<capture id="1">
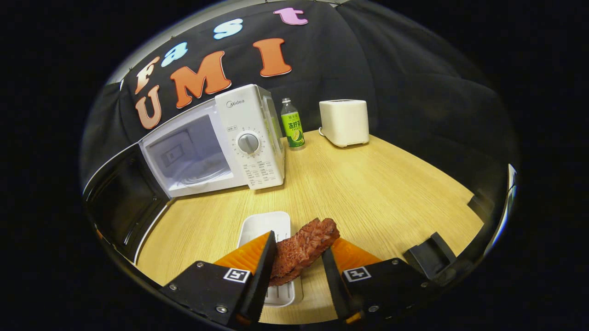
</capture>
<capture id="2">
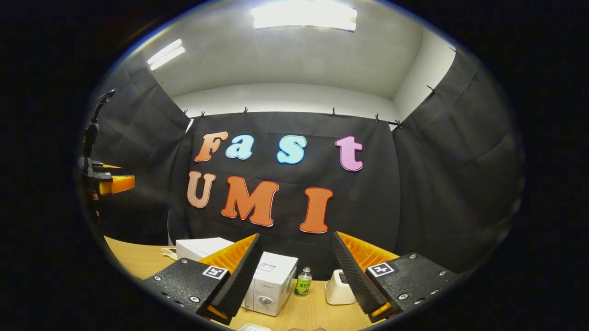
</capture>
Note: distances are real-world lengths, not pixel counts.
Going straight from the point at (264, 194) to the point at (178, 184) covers 87 cm.
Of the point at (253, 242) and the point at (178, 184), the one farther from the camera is the point at (178, 184).
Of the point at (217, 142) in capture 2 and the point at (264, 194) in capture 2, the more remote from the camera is the point at (217, 142) in capture 2.
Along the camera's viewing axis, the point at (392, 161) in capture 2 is 89 cm out.
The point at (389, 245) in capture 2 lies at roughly 66 cm from the camera.
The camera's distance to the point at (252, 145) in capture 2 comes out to 104 cm.
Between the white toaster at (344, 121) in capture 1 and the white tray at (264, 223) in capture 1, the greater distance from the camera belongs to the white toaster.
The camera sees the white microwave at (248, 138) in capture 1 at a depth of 26 cm.
